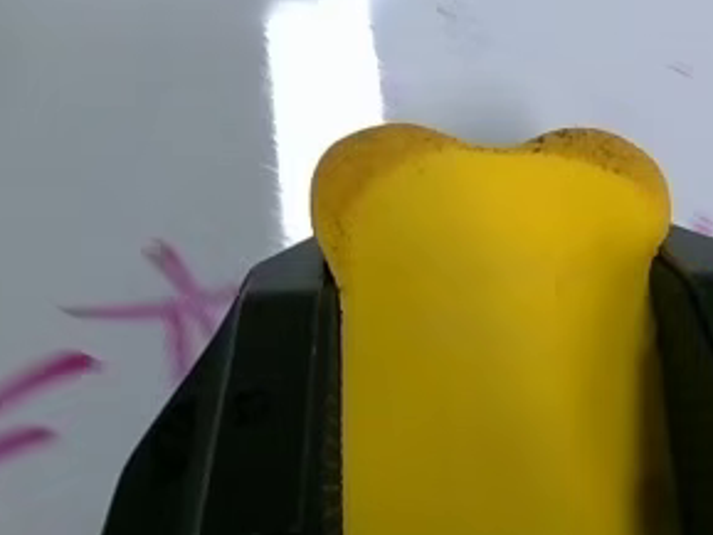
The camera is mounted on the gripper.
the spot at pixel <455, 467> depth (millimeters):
78
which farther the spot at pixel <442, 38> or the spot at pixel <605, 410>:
spot at pixel <442, 38>
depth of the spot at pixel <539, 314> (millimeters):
82
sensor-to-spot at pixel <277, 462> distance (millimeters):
69
